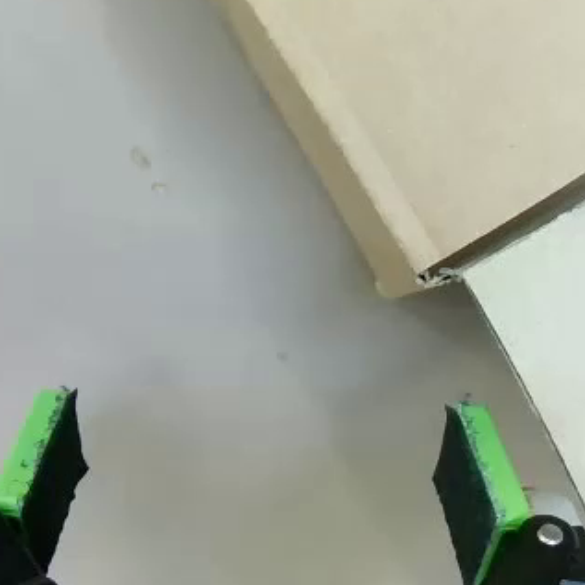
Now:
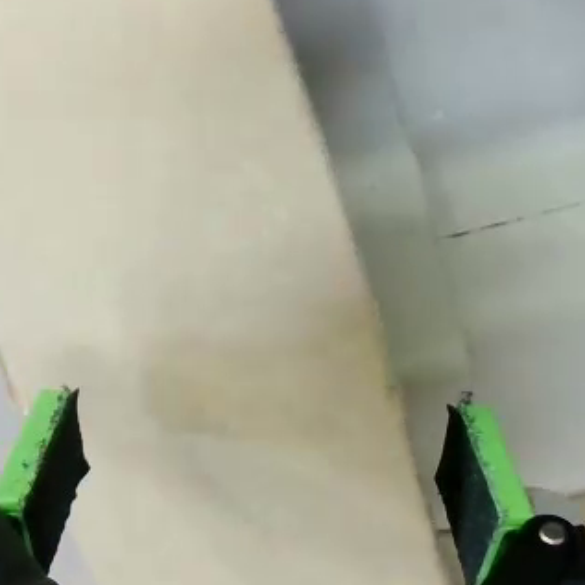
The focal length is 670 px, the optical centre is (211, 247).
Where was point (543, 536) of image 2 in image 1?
on the gripper
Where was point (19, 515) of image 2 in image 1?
on the gripper
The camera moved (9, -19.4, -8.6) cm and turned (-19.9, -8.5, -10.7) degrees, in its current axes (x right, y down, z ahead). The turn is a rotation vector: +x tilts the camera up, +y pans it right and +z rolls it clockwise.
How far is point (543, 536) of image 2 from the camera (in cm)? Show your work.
Match in image 1: it moves with the camera, so can't triangulate
Estimated depth ≈ 9.2 cm
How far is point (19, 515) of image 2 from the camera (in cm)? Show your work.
Match in image 1: it moves with the camera, so can't triangulate
Estimated depth ≈ 10.0 cm
